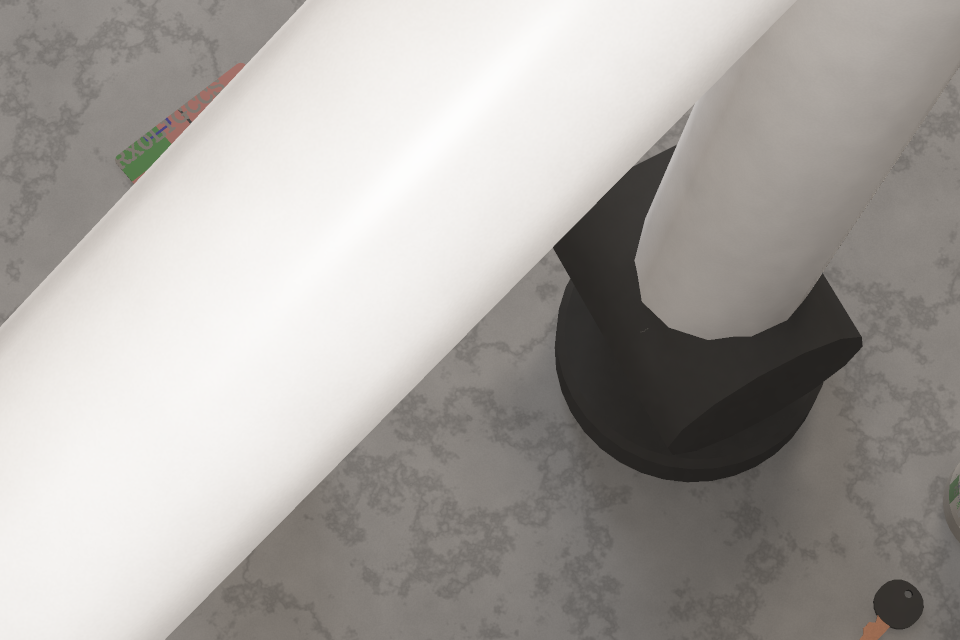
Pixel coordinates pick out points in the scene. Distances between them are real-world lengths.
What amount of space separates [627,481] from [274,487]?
0.597m

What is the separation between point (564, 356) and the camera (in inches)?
40.89

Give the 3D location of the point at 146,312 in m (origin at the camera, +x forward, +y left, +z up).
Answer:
(0.454, 0.071, 0.002)

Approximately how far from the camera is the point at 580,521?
1.048 m

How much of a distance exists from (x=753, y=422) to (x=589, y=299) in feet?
0.343

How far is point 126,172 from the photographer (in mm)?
1105

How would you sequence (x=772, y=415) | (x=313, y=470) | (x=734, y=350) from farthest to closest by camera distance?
(x=772, y=415)
(x=734, y=350)
(x=313, y=470)

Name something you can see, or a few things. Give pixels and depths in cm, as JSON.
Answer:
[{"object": "key", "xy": [894, 609], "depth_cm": 103.1}]

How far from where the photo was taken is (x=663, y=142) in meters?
1.109

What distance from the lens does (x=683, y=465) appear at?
3.357 feet

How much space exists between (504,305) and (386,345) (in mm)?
624

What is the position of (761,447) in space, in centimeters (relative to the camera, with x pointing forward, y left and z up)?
(102.4, -13.6, -6.1)

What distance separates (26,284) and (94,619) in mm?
639

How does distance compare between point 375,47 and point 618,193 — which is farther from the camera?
point 618,193

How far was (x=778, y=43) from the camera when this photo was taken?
0.713 meters

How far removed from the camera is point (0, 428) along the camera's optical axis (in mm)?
464

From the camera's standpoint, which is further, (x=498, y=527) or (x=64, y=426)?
(x=498, y=527)

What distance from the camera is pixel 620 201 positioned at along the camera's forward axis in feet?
3.116
